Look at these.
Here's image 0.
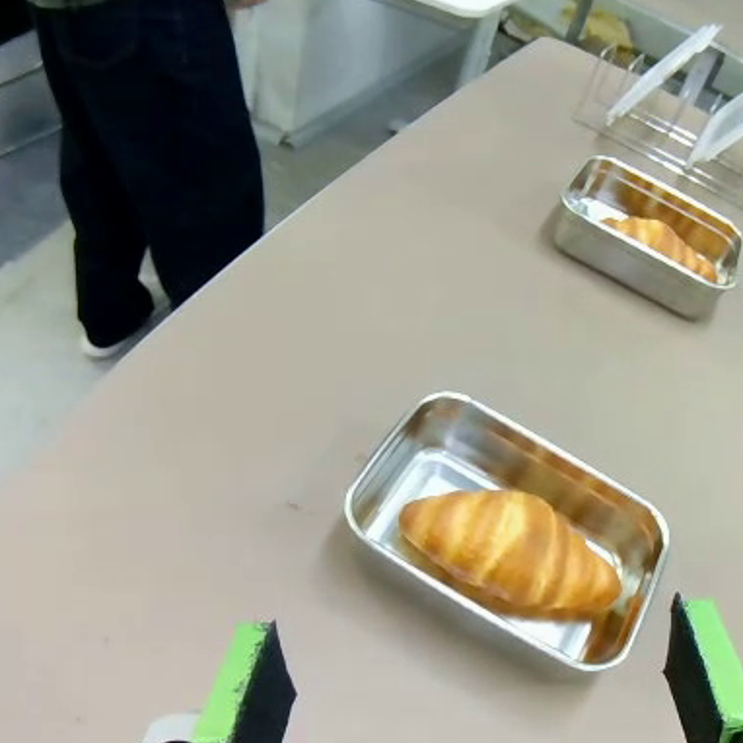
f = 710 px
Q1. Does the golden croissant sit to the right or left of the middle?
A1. right

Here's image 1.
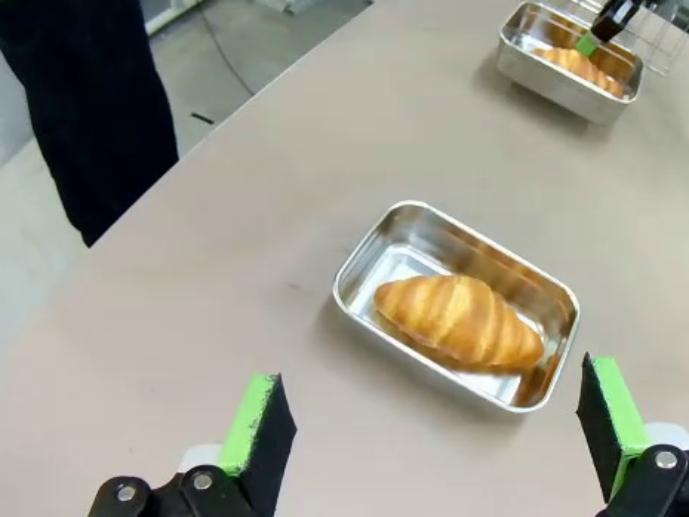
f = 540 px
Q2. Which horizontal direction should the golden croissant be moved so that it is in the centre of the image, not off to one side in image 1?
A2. left

